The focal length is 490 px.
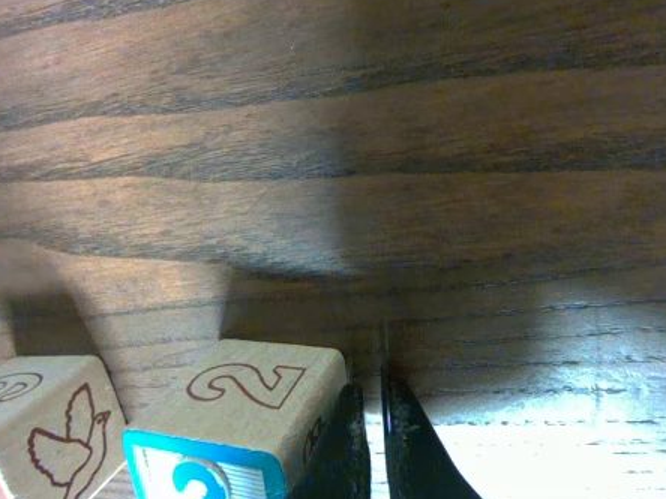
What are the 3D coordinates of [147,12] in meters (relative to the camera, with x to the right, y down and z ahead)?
(-0.033, -0.042, 0.088)

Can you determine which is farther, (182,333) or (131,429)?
(182,333)

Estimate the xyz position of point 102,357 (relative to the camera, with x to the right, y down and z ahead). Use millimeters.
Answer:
(-56, 26, 122)

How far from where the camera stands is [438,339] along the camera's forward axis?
0.09 meters

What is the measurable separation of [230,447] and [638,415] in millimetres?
69

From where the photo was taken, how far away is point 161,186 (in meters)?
0.10

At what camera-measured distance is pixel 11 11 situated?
98 millimetres

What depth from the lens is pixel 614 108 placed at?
6.8cm

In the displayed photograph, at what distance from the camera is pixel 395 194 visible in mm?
83

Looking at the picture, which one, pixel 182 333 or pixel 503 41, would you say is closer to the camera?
pixel 503 41

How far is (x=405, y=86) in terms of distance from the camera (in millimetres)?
77

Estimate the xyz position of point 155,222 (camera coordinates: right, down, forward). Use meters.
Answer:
(-0.036, -0.006, 0.103)

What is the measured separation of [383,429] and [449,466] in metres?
0.04

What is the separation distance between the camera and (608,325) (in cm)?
7.8

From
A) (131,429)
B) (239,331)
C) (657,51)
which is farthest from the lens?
(239,331)

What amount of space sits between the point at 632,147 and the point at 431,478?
2.16 inches

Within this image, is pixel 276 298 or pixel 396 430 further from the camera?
pixel 276 298

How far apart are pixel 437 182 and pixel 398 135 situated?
0.01 m

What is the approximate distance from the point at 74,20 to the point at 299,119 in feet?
0.16

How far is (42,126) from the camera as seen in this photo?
10.5 centimetres

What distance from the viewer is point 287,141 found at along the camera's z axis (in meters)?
0.09

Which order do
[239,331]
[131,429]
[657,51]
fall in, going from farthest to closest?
[239,331] → [131,429] → [657,51]

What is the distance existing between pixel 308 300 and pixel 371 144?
3.3cm
